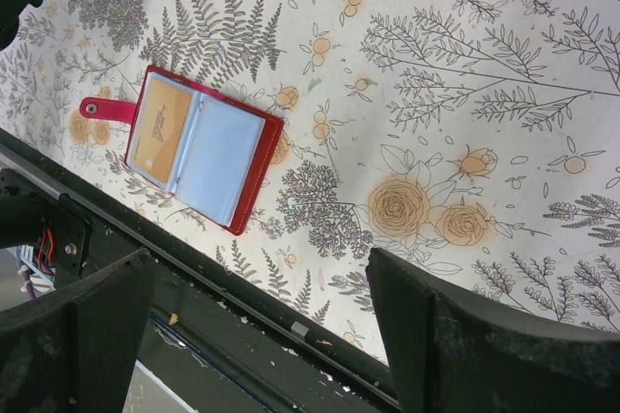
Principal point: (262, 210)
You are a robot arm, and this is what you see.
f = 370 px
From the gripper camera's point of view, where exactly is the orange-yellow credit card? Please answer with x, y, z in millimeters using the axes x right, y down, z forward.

[-87, -99, 336]

